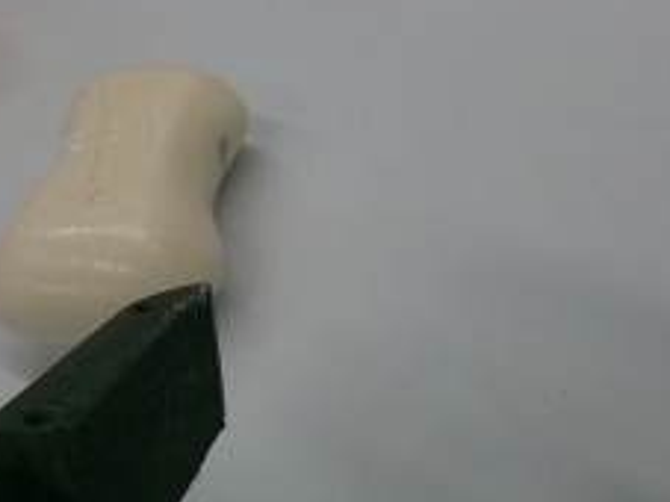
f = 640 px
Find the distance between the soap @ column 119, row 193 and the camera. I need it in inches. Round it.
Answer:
about 6 in
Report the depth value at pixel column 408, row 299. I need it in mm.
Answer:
about 157 mm
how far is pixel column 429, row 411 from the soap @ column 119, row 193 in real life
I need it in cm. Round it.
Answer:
about 8 cm
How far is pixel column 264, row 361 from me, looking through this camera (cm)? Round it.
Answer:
about 15 cm
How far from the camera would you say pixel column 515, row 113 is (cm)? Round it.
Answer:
about 21 cm
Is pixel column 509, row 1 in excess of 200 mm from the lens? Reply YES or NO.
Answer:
YES
